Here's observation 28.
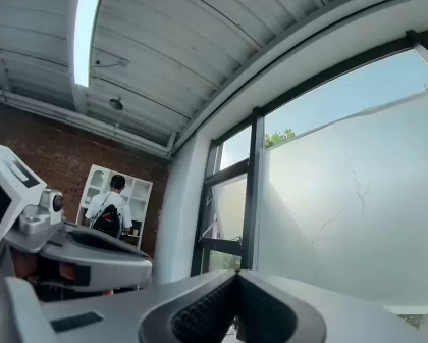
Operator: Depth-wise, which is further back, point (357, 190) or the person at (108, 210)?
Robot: person at (108, 210)
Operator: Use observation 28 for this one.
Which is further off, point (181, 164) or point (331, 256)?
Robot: point (181, 164)
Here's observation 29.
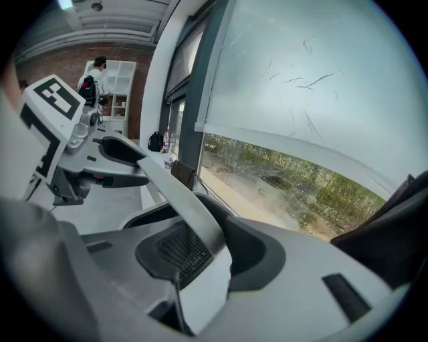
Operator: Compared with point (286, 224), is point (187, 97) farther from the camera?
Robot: Yep
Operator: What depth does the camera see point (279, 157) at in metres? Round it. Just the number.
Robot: 0.3
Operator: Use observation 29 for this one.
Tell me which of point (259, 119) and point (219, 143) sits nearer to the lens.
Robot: point (259, 119)
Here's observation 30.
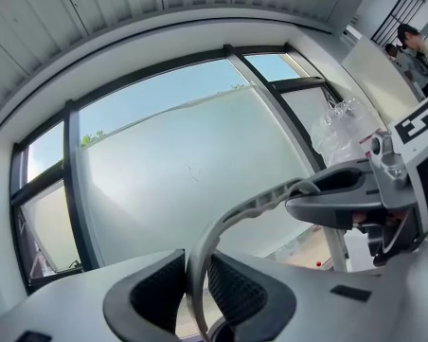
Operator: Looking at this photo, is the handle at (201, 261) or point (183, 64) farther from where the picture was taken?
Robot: point (183, 64)
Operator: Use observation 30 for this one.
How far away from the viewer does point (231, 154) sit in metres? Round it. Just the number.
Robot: 1.0
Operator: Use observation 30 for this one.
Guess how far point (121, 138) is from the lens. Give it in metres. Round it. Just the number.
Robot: 0.9
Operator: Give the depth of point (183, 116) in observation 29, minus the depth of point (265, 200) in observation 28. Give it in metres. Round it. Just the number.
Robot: -0.7
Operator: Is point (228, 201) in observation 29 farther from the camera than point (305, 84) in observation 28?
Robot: Nope
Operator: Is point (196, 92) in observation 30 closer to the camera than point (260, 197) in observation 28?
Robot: Yep
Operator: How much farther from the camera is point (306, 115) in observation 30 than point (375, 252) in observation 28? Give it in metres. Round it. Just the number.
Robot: 0.7
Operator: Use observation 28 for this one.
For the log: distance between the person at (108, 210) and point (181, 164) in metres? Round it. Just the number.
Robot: 1.3
